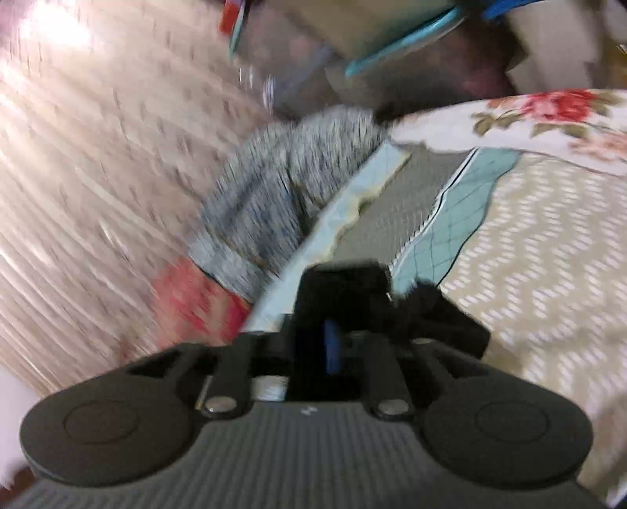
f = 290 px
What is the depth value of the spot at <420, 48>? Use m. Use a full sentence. Relative to the camera, the spot at <420, 48> sits at a depth of 0.337 m.
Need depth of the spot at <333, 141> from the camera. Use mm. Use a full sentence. The spot at <333, 141> has a depth from the camera of 442 mm.
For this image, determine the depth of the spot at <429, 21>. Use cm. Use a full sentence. The spot at <429, 21> sits 28.1 cm from the camera.
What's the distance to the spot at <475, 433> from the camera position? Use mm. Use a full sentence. In camera coordinates, the spot at <475, 433> has a depth of 42 mm.
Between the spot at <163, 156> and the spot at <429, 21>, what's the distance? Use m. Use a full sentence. The straight-line distance between the spot at <163, 156> and the spot at <429, 21> is 0.937 m.
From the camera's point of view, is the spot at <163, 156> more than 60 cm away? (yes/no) yes
